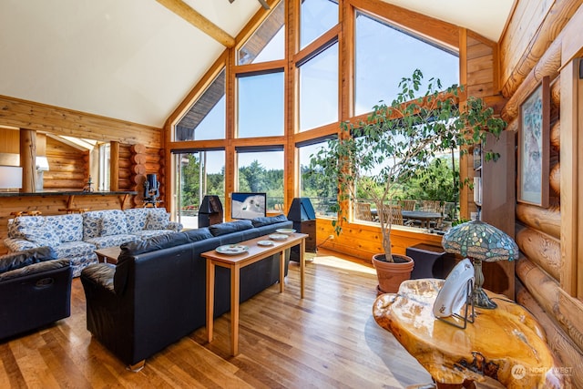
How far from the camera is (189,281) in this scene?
198 cm

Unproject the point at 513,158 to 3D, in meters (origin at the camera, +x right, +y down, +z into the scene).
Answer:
(1.86, -0.31, 2.06)

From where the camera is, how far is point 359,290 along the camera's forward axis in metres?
3.03

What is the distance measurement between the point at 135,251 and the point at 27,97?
5336 millimetres

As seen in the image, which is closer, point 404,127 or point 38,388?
point 38,388

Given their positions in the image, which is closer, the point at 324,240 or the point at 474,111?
the point at 474,111

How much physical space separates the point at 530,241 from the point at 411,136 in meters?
1.34

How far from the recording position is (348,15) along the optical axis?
4.50 metres

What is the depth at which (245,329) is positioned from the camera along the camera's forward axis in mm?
2184

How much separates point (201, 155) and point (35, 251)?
4.72m

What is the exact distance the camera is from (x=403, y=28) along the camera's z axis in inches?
151

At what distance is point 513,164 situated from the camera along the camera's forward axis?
2.06 metres

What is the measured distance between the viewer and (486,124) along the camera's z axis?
220 centimetres

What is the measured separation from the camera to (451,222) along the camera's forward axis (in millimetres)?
3258

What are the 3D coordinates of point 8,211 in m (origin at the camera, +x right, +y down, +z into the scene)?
(-5.16, 0.32, 4.49)

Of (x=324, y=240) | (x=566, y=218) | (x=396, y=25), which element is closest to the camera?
(x=566, y=218)

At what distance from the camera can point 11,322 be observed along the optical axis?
1951 mm

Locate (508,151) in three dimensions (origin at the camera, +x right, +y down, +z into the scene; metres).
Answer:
(1.85, -0.36, 2.09)

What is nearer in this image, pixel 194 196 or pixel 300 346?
pixel 300 346

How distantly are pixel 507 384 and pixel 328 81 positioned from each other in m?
5.13

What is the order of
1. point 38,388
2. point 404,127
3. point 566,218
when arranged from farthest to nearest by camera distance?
point 404,127 > point 38,388 > point 566,218

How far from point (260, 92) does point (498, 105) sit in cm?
486

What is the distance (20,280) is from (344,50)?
17.4 ft
